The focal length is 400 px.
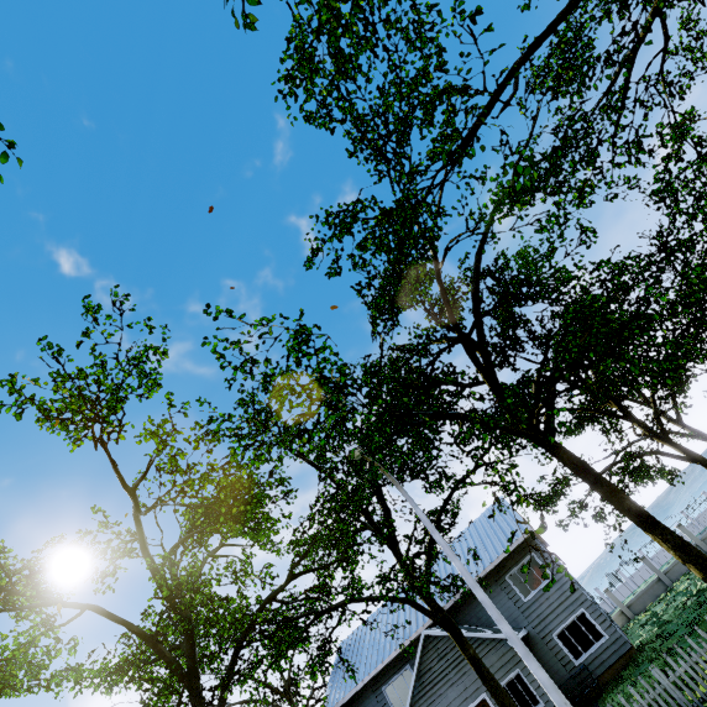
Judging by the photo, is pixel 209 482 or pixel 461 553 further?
pixel 461 553

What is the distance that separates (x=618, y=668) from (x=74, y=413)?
23.8 metres

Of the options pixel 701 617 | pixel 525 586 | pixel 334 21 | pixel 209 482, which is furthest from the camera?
pixel 525 586

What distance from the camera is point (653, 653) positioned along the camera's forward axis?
52.5 ft

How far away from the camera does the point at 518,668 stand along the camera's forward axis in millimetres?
16868

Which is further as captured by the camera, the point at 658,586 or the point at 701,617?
the point at 658,586

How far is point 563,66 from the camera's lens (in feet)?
40.9

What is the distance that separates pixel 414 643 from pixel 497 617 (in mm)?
15614

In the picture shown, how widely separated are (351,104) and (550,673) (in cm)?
2464

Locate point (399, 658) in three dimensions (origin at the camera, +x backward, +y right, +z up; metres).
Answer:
(-21.60, 2.53, -16.65)

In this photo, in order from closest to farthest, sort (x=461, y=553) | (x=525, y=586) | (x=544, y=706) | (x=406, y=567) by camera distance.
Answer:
(x=406, y=567), (x=544, y=706), (x=525, y=586), (x=461, y=553)

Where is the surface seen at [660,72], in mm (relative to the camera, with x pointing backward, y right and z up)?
(-6863, 5342, 4890)

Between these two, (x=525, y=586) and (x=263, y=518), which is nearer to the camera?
(x=263, y=518)

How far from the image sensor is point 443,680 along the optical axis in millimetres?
17893

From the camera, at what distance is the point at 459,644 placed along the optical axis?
14.2 m

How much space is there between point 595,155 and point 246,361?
770cm

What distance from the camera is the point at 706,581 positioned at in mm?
8702

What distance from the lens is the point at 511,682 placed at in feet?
55.1

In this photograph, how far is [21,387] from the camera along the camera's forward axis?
8.95m

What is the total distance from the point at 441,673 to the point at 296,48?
23.4m

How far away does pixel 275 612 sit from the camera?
14.5 metres

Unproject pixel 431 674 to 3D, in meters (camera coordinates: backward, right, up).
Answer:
(-18.19, 3.61, -14.76)

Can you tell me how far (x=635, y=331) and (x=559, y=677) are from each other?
19184mm
